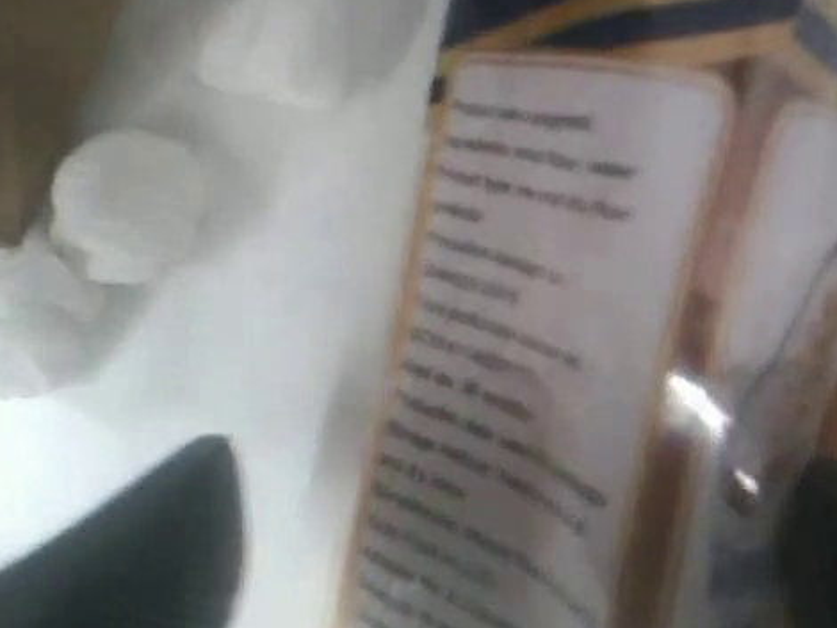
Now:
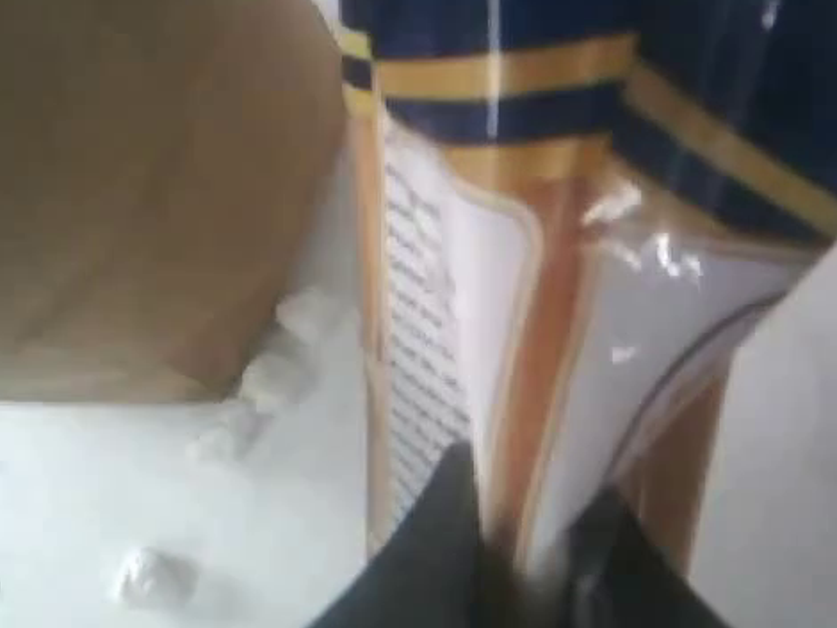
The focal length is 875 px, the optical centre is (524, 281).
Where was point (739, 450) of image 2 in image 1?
out of view
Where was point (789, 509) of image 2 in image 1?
out of view
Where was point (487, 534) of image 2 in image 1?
moved
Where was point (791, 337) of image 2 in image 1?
out of view
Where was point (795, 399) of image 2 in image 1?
out of view
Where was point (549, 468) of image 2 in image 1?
moved
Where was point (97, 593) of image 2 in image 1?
out of view
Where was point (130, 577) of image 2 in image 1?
out of view
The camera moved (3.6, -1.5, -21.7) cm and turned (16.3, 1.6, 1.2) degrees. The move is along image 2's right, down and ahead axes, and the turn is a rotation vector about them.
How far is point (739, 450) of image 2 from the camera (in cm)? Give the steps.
In image 1: out of view, so can't triangulate
Estimated depth ~ 35.5 cm
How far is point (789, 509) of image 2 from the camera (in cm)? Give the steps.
In image 1: out of view, so can't triangulate
Estimated depth ~ 35.2 cm
